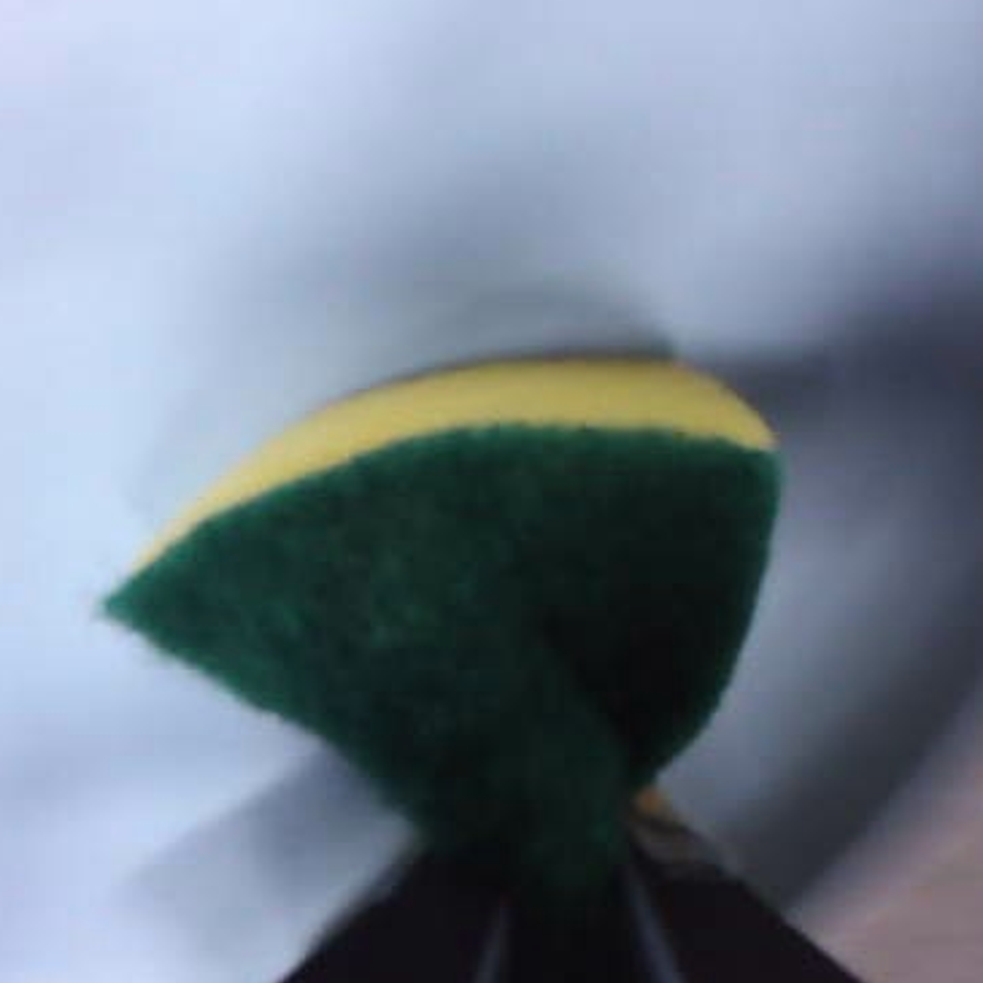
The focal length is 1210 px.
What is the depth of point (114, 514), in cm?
16.9
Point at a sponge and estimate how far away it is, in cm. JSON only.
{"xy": [484, 573], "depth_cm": 14.0}
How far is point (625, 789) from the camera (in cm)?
12.3
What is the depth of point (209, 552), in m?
0.147
